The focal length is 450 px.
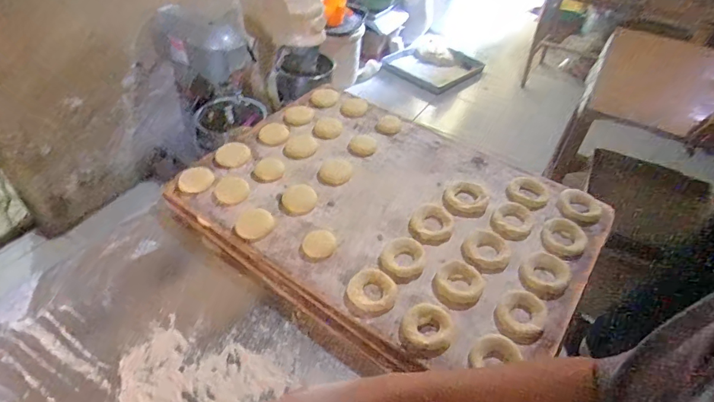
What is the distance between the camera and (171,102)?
1838 mm

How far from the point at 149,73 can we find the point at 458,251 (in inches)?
59.99

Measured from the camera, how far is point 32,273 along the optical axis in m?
1.766

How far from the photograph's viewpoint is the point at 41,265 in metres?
1.795

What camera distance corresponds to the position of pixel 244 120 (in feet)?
6.476

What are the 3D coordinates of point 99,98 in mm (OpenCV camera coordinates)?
(-952, -381, 1676)

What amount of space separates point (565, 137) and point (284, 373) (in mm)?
1556

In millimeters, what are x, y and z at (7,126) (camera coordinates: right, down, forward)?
(-1199, -255, 1551)

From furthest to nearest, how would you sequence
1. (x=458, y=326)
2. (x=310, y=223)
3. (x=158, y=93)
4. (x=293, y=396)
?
(x=158, y=93), (x=310, y=223), (x=458, y=326), (x=293, y=396)

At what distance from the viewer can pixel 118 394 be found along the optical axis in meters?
0.532

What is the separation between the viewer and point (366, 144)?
821 mm

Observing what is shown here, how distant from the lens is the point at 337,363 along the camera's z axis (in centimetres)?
57.2

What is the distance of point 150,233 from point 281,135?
278mm

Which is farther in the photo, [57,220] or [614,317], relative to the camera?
[57,220]

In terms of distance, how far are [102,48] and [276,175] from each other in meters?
1.249

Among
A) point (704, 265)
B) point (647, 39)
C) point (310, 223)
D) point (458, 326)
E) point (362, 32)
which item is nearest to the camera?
point (458, 326)

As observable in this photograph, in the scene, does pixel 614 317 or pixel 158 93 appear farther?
pixel 158 93

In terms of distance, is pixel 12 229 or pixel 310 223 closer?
pixel 310 223

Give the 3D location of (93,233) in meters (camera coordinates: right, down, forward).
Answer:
(-1.109, 0.139, 1.901)

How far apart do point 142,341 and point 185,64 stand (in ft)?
4.635

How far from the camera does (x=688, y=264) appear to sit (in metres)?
1.010

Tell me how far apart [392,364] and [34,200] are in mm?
1757

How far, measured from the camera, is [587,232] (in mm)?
704
